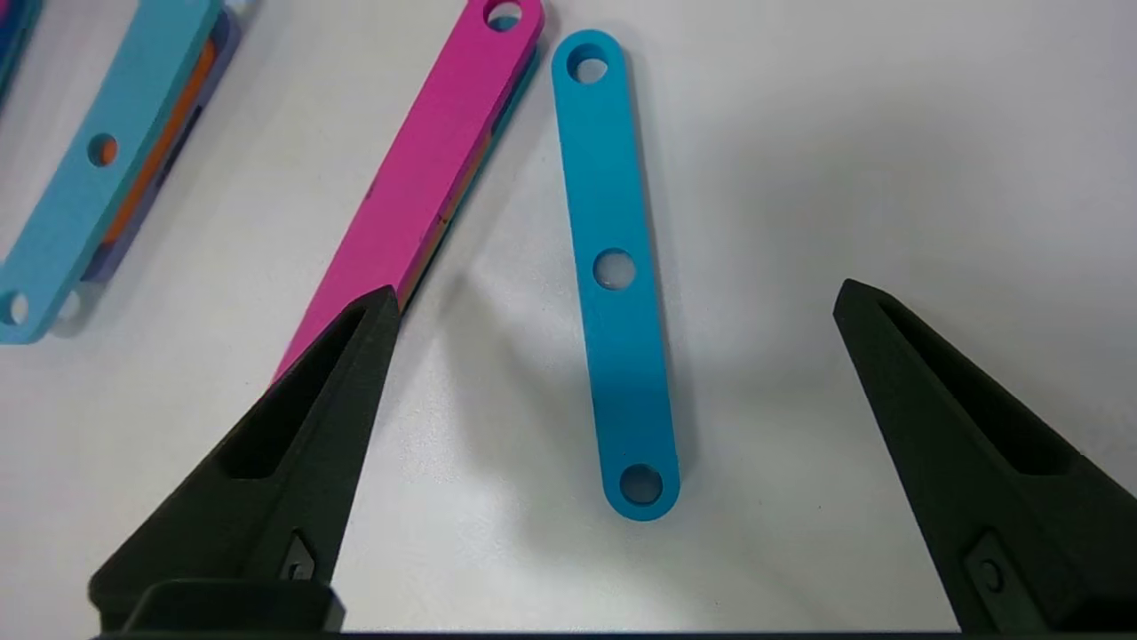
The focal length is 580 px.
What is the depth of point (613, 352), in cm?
13.4
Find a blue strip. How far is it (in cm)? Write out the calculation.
Location: (593, 105)
Opposite edges: (578, 280), (652, 271)
Size in pixels = √((652 - 578)² + (280 - 271)²) = 75 px
Real size ≈ 1.8 cm
Depth = focal length × real size / size in pixels = 580 × 1.8 / 75 = 13.9 cm
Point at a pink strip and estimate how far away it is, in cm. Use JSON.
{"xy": [480, 65], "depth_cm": 14.0}
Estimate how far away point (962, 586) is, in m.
0.084
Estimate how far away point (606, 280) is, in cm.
14.1
